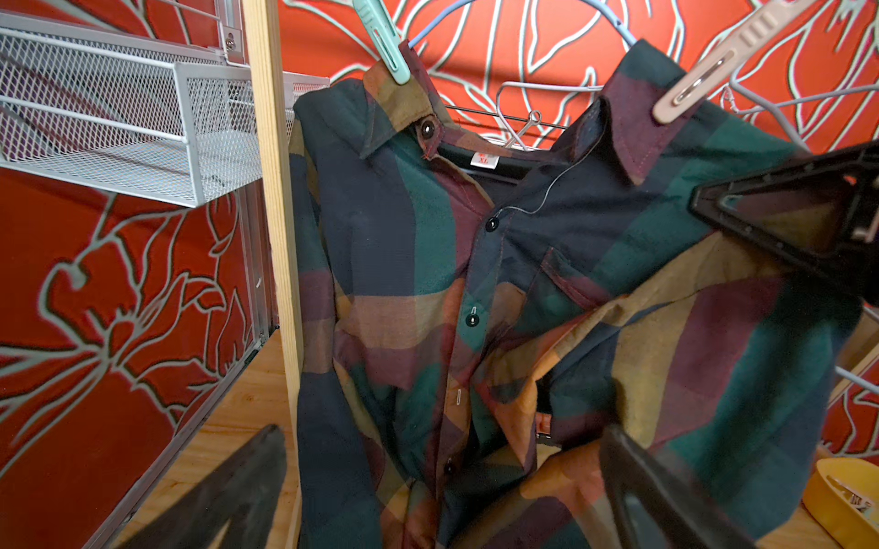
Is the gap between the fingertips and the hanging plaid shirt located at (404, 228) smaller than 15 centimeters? no
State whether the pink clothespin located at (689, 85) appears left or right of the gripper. Hmm, right.
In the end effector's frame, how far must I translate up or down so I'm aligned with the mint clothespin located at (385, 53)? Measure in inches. In the tool frame, the vertical correction needed to align with the mint clothespin located at (385, 53) is 4.5 inches up.
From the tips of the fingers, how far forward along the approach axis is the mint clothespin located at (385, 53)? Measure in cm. 17.4 centimeters ahead.
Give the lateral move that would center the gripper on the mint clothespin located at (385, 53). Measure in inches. That's 1.5 inches to the left.
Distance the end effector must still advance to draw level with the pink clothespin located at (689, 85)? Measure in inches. 4.7 inches ahead.
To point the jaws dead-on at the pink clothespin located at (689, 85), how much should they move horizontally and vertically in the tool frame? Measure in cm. Move 12.7 centimeters to the right and 9.4 centimeters up.
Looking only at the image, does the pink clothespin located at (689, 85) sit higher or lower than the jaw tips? In the image, the pink clothespin located at (689, 85) appears higher than the jaw tips.
